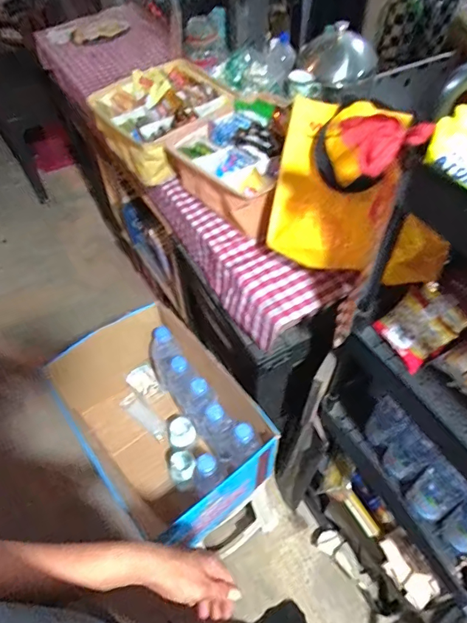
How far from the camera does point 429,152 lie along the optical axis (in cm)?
39.5

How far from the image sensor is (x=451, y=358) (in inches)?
25.31

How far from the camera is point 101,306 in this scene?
5.902ft

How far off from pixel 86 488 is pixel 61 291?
0.779m

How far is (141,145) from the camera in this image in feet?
2.952

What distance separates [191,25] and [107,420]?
104.0 centimetres

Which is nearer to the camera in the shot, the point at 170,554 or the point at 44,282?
the point at 170,554

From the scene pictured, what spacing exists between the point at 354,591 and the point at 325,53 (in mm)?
1461

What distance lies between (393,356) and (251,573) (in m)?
0.901

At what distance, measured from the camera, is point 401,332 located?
66.0 cm

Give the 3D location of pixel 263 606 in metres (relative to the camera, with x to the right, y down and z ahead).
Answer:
(0.083, 0.809, 1.185)

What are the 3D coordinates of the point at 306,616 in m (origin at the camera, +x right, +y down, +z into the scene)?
(0.198, 0.822, 1.163)

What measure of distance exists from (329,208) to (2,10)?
7.672ft

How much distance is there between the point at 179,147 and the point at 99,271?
1096 millimetres

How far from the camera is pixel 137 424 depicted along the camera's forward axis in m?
1.038

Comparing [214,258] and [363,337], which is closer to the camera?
[363,337]

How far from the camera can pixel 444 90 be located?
392mm

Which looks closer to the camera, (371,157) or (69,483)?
(371,157)

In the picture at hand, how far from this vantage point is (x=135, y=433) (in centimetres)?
102.7

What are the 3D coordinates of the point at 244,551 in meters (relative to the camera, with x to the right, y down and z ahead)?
(0.031, 0.702, 1.261)

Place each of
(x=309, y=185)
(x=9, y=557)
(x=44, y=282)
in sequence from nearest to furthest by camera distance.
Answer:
(x=9, y=557), (x=309, y=185), (x=44, y=282)

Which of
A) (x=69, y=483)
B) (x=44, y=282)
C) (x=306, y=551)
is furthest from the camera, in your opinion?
(x=44, y=282)

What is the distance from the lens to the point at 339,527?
1251mm
